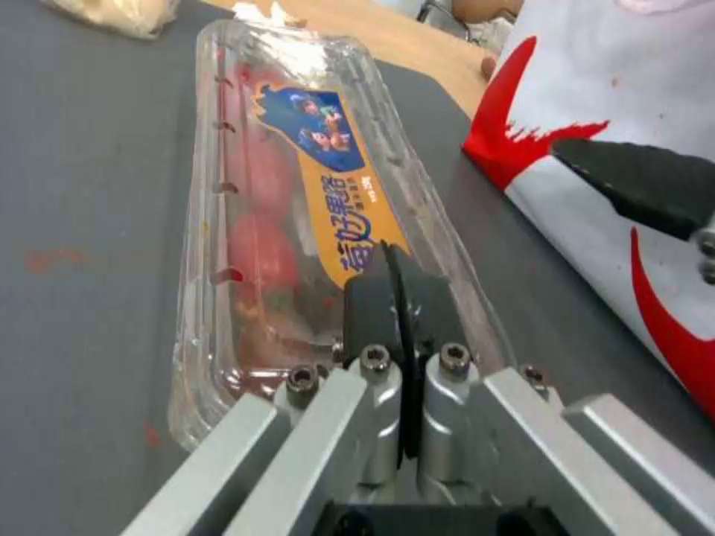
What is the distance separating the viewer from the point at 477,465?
0.086 m

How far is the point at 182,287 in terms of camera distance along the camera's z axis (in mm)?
140

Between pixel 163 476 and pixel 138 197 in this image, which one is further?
pixel 138 197

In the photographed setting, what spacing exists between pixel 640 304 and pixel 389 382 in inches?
7.54

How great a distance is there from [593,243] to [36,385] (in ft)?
0.885

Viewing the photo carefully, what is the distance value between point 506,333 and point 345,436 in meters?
0.141

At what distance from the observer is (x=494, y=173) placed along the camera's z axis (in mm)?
291

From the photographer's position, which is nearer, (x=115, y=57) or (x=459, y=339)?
(x=459, y=339)

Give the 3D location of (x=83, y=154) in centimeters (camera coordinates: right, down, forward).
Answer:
(-12.4, -4.0, 16.4)

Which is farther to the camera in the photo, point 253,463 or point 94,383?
point 94,383

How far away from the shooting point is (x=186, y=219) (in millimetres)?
162

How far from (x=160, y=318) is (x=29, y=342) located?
3.6 centimetres

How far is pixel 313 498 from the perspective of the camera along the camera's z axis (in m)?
0.062

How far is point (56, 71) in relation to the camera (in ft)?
0.634

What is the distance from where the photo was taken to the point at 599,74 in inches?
8.14

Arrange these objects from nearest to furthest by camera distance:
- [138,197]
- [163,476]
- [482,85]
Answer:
[163,476] < [138,197] < [482,85]

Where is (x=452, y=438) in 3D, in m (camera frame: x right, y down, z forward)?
(0.024, 0.031, 0.089)

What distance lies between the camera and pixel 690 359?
7.38 inches

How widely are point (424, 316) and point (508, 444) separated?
39 mm

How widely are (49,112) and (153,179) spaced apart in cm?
5.7

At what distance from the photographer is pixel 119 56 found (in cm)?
22.4

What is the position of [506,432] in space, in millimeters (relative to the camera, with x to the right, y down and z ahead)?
(31, 25, 76)

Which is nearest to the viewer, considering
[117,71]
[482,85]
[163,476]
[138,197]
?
[163,476]
